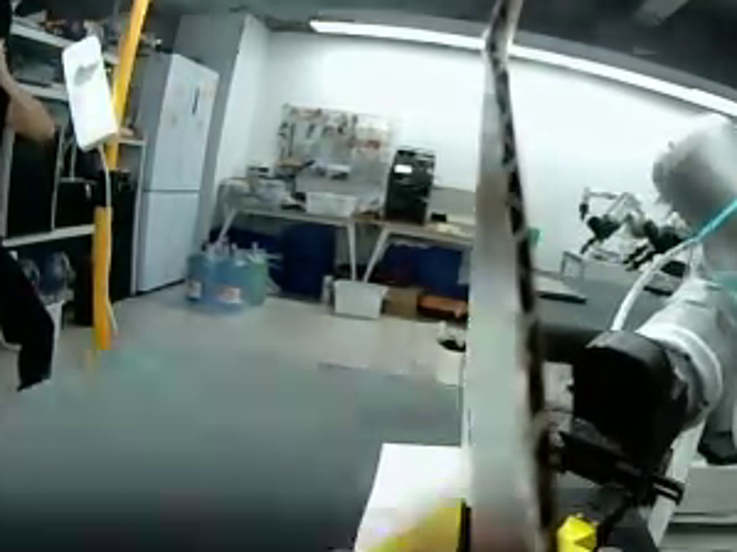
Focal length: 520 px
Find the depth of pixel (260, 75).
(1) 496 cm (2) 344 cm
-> (1)
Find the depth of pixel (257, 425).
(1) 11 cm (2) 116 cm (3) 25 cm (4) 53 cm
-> (4)
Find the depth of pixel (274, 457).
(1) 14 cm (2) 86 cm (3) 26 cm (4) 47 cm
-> (4)
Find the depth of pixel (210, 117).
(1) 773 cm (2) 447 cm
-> (2)
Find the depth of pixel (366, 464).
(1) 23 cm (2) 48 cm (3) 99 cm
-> (2)
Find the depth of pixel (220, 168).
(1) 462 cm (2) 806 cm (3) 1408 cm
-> (1)
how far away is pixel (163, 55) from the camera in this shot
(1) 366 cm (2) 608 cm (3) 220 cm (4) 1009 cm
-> (1)
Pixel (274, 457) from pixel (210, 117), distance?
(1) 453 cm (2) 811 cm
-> (1)
